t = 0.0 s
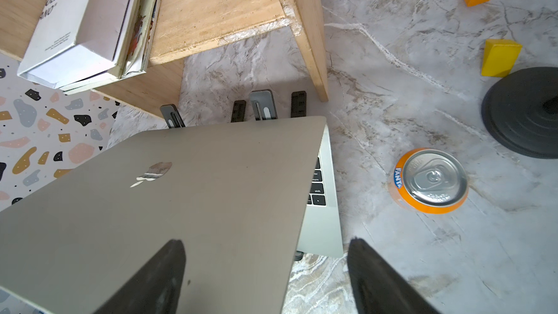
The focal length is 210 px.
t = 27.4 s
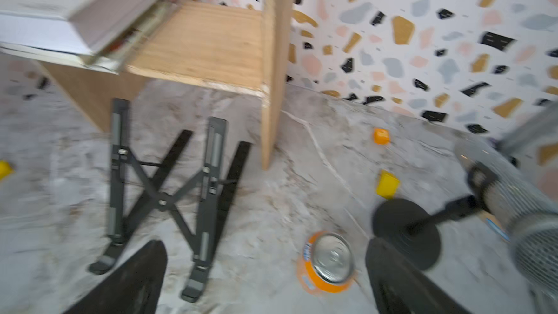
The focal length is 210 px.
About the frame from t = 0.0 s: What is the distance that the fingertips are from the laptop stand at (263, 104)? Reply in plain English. Estimated at 0.185 m.
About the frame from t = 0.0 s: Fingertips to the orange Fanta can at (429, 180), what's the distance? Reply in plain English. Something like 0.204 m.
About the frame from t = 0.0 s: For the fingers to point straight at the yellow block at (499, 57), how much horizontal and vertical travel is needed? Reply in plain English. Approximately 0.326 m to the right and 0.037 m up.
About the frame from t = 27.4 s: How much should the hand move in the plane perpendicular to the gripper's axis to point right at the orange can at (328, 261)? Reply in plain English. Adjust 0.073 m to the right and 0.165 m down.
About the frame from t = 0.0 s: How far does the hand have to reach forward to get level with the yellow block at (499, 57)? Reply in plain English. The yellow block at (499, 57): 0.251 m.
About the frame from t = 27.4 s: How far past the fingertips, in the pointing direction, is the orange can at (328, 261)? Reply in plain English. 0.104 m.
